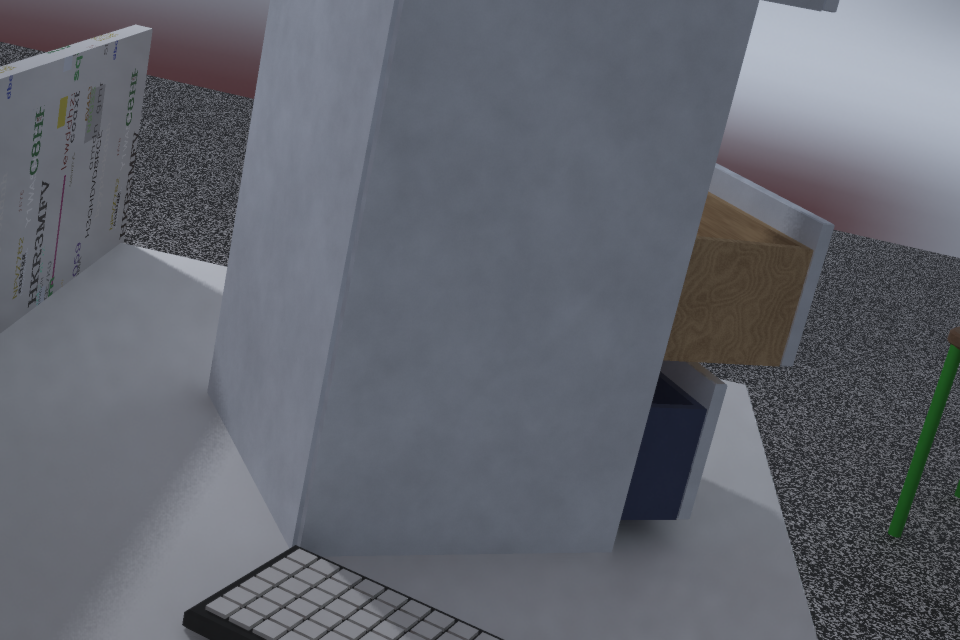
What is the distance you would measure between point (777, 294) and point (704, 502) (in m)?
0.24

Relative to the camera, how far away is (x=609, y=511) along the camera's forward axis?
1.14m

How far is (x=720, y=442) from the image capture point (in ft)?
4.76

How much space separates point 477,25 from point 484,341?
23.3cm

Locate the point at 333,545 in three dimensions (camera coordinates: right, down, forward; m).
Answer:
(-0.109, 0.168, 1.053)

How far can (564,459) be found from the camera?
3.629 feet

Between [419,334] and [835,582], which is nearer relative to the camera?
[419,334]

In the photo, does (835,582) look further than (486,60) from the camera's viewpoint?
Yes

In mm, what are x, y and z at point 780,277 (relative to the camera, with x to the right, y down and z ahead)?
(246, -35, 1154)

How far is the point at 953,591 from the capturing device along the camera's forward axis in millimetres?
2778

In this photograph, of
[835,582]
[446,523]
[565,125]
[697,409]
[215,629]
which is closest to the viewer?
[215,629]

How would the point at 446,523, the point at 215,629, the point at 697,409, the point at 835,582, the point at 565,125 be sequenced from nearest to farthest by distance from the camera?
the point at 215,629 → the point at 565,125 → the point at 446,523 → the point at 697,409 → the point at 835,582

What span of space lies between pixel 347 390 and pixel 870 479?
2482 mm

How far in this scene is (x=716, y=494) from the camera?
1.32 metres

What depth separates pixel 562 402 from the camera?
1085 mm

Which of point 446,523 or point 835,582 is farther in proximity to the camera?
point 835,582

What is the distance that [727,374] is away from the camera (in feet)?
12.37

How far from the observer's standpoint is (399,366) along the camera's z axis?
1018 mm

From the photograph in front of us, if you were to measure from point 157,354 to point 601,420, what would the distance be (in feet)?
1.57

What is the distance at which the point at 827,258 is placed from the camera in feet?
17.55

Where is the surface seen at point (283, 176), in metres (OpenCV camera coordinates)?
(-0.156, -0.114, 1.121)

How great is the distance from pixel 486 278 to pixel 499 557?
23.6 centimetres

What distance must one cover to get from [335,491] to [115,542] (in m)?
0.16
